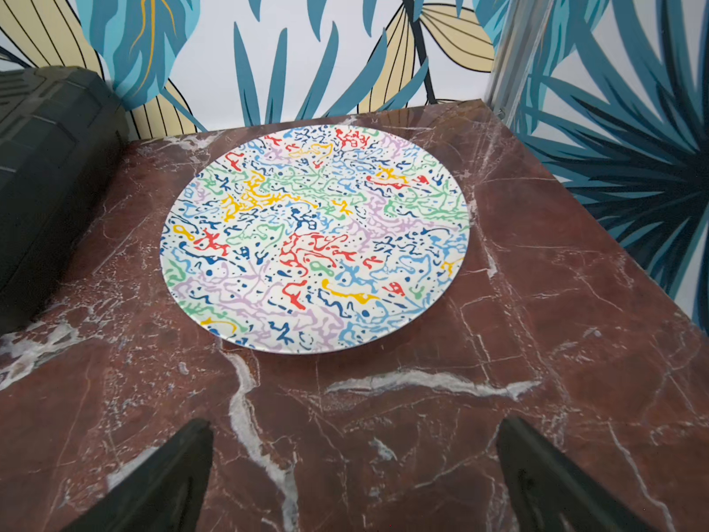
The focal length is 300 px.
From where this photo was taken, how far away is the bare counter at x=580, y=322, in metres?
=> 0.208
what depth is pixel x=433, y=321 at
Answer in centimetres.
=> 21.2
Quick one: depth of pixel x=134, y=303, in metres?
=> 0.227
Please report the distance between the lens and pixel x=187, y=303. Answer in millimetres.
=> 204
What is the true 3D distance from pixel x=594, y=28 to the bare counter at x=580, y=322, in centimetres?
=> 28.6
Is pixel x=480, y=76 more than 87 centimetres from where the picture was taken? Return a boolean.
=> False
